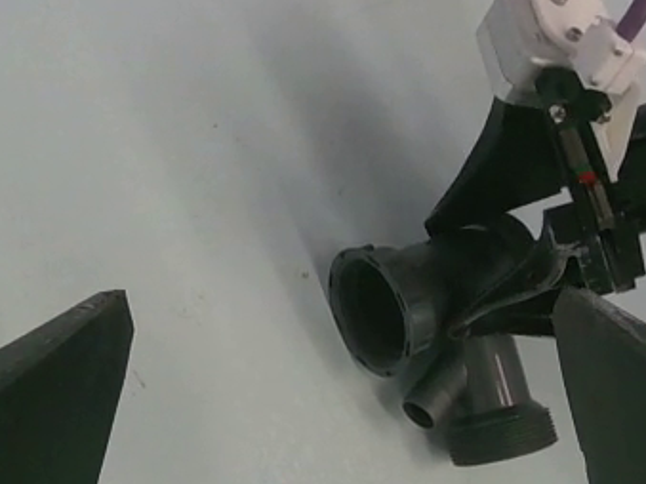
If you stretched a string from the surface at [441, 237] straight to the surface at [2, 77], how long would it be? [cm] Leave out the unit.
24.6
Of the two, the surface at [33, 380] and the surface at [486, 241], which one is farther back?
surface at [486, 241]
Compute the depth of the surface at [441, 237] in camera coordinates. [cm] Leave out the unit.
40.4
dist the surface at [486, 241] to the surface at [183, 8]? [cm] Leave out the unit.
22.4
